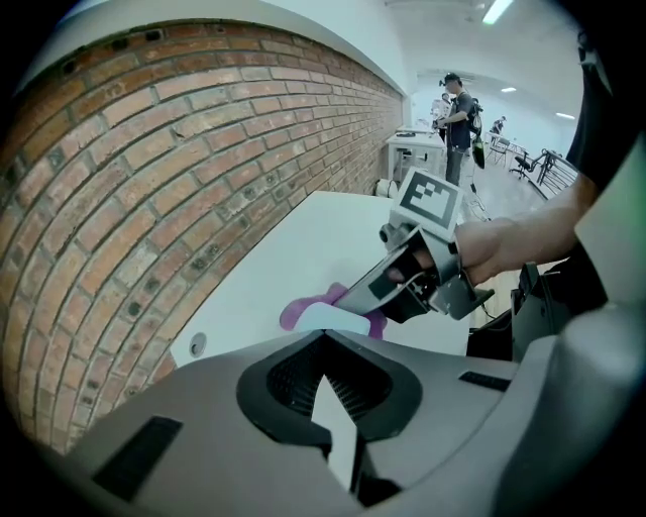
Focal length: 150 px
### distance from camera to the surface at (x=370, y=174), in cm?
131.8 cm

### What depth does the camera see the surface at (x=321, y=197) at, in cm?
63.2 cm

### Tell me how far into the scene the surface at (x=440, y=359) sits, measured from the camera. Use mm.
53 mm

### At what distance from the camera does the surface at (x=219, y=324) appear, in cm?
32.5 cm

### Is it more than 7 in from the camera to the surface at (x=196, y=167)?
yes

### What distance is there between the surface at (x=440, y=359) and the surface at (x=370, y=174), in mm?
1579 mm

